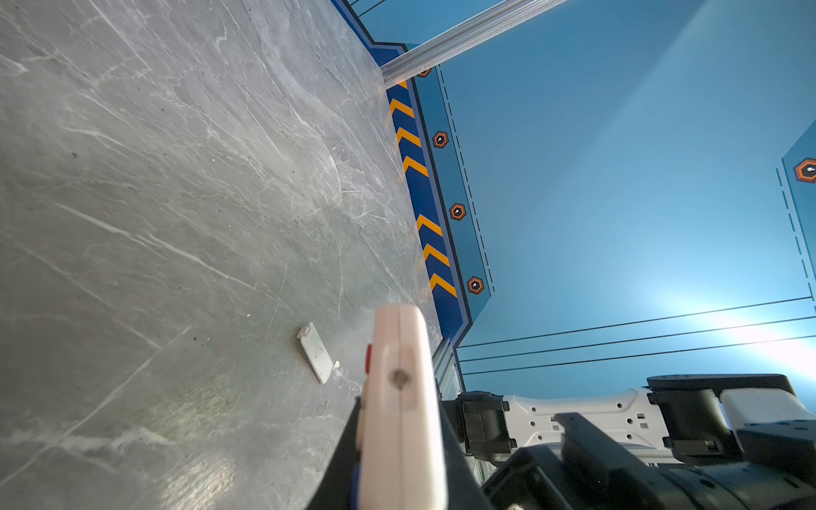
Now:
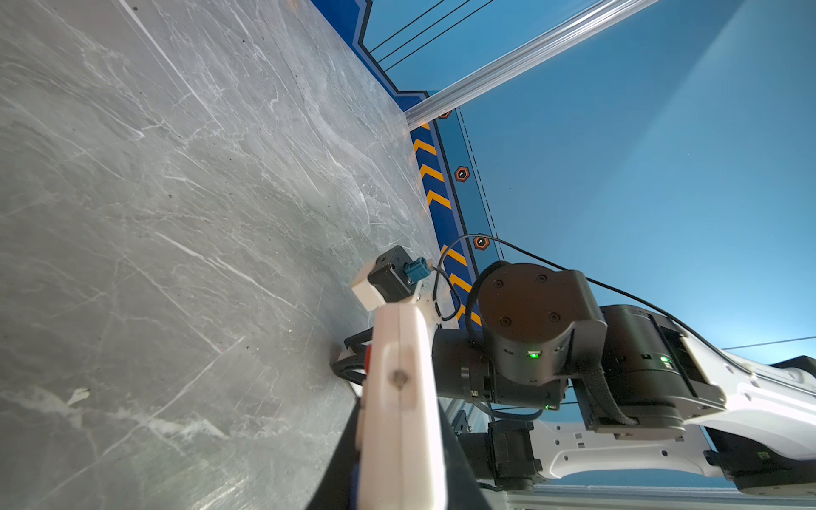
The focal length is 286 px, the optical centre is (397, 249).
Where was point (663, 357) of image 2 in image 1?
moved
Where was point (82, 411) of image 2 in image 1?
out of view
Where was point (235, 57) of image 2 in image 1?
out of view
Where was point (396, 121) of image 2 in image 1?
[371, 77]
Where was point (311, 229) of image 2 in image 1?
[272, 198]
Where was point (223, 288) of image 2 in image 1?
[159, 271]
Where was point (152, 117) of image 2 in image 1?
[38, 45]
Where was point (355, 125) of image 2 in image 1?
[324, 78]
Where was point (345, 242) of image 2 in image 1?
[313, 213]
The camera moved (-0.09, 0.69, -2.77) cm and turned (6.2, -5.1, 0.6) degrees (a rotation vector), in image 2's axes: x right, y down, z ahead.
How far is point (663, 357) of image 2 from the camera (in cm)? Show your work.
Match in image 1: it moved, so can't triangulate
Estimated depth ≈ 21.8 cm
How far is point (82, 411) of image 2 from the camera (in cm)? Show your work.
Match in image 1: out of view, so can't triangulate
Estimated depth ≈ 14.0 cm
